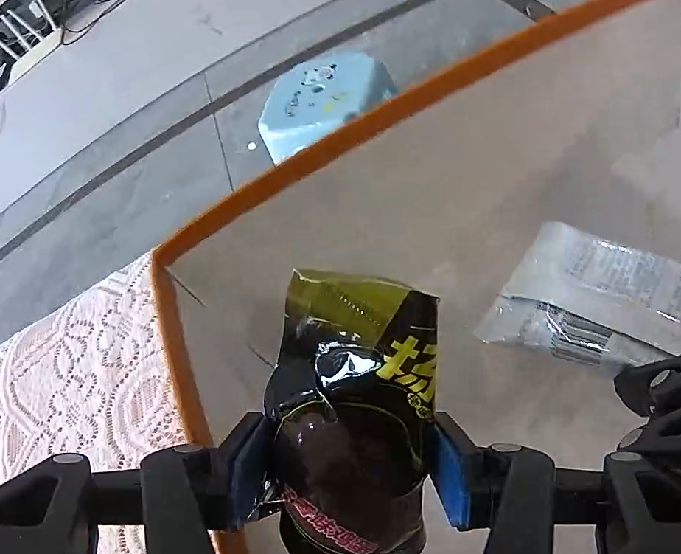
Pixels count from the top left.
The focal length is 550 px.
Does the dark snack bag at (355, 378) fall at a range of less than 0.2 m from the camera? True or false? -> True
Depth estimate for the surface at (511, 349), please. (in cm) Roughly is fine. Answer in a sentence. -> From the viewpoint of this photo, the surface at (511, 349) is 25 cm away.
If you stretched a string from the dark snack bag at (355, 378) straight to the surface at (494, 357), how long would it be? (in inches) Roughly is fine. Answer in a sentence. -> Going straight from the dark snack bag at (355, 378) to the surface at (494, 357) covers 6 in.
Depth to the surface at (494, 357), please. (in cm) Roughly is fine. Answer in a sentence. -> From the lens, the surface at (494, 357) is about 25 cm away.
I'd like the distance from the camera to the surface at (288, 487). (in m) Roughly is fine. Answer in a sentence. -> Relative to the camera, the surface at (288, 487) sits at a depth of 0.12 m.
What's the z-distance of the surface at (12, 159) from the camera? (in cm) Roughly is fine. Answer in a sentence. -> The surface at (12, 159) appears at a camera distance of 139 cm.
